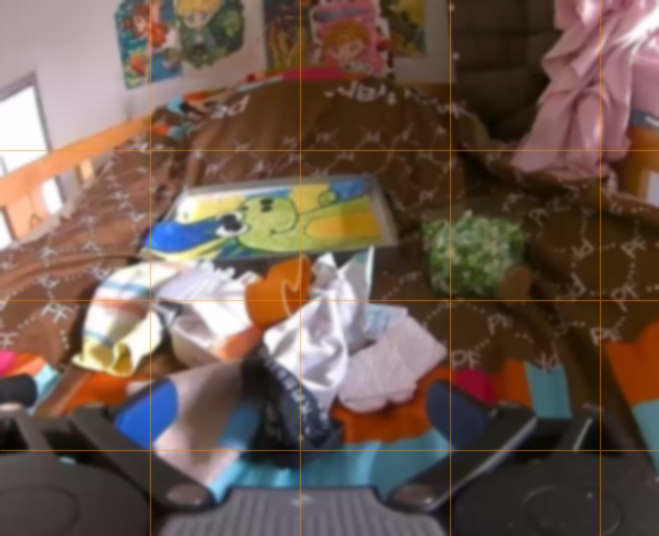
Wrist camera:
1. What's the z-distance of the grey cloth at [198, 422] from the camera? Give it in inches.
11
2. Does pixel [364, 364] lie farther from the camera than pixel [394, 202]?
No
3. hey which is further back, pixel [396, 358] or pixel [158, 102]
pixel [158, 102]
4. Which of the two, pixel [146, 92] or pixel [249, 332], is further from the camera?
pixel [146, 92]
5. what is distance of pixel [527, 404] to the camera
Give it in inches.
10
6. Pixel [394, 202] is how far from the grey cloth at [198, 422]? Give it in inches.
19
